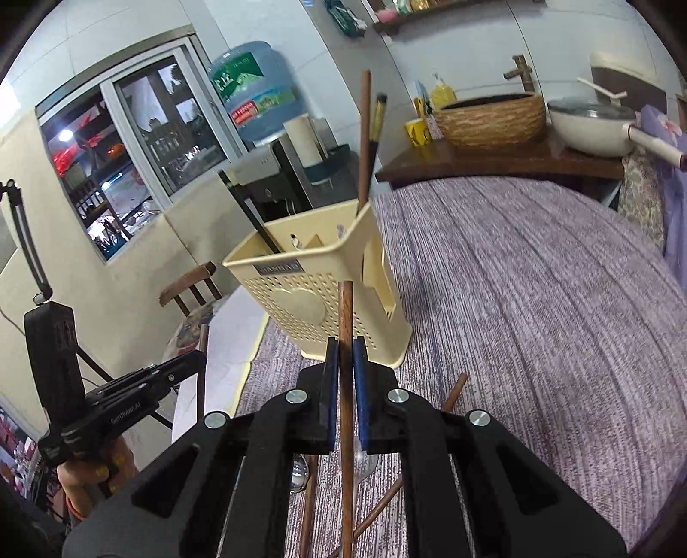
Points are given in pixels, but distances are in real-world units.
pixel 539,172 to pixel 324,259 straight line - 634mm.
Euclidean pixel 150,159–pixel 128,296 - 528mm.
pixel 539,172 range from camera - 481mm.
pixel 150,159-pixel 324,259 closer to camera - Pixel 324,259.
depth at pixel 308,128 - 706mm.
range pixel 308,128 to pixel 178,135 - 629mm.
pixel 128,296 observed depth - 726mm.
